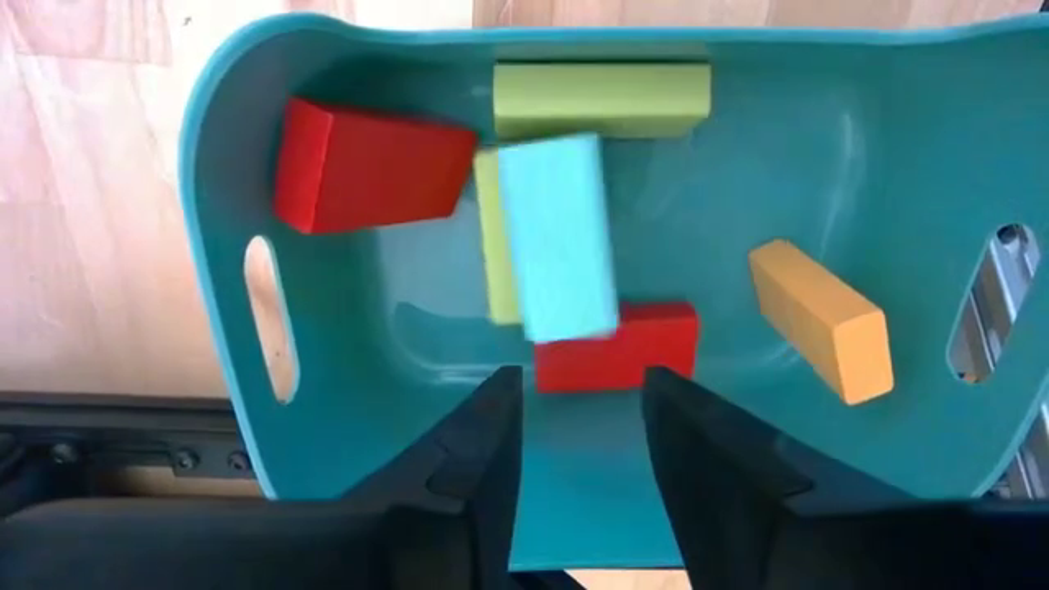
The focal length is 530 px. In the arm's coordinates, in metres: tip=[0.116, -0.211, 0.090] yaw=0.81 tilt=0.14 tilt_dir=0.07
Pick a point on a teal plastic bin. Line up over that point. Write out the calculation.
Teal plastic bin: at (230, 181)
Going straight down, the gripper lands at: (547, 296)
Error right in the picture ≈ -0.073 m
Error up in the picture ≈ 0.039 m
Picture right, in the arm's axes = (cos(yaw), sin(yaw)) = (cos(0.81), sin(0.81)) = (0.689, 0.724)
Picture up, in the arm's axes = (-sin(yaw), cos(yaw)) = (-0.724, 0.689)
Move = error right × picture right + error up × picture up = -0.073 × (0.689, 0.724) + 0.039 × (-0.724, 0.689) = (-0.079, -0.026) m
New position = tip + move = (0.116, -0.211) + (-0.079, -0.026) = (0.037, -0.237) m
Length of the move = √((-0.079)² + (-0.026)²) = 0.083 m
Already lined up (within 0.02 m)? 0.083 ≥ 0.02, so no
